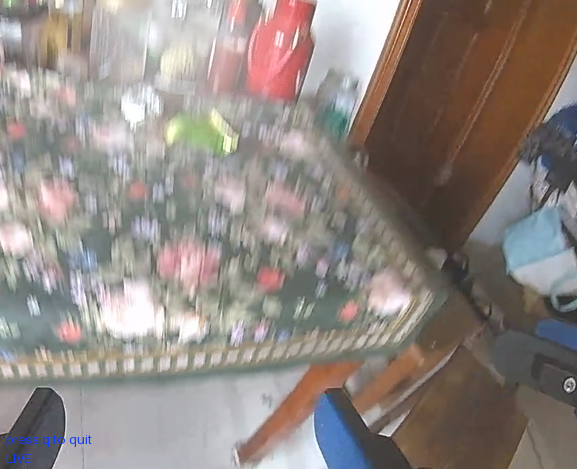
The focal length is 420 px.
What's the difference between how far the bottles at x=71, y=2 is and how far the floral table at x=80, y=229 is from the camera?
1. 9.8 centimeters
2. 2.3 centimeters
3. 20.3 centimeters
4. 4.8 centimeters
3. 20.3 centimeters
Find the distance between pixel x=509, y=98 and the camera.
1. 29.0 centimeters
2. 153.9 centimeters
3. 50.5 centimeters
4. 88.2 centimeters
2. 153.9 centimeters
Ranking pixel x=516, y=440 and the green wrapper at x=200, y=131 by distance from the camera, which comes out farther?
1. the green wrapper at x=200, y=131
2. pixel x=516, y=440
2. pixel x=516, y=440
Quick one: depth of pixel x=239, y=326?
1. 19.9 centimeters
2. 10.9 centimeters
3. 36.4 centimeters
3. 36.4 centimeters
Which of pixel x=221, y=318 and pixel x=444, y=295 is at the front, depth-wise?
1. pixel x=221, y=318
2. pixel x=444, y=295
1. pixel x=221, y=318
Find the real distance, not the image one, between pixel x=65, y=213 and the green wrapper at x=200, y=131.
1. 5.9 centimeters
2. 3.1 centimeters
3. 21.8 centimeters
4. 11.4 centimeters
3. 21.8 centimeters
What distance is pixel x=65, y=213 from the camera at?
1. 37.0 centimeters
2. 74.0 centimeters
1. 37.0 centimeters
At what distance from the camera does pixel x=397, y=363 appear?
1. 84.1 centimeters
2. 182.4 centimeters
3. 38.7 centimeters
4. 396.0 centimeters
1. 84.1 centimeters
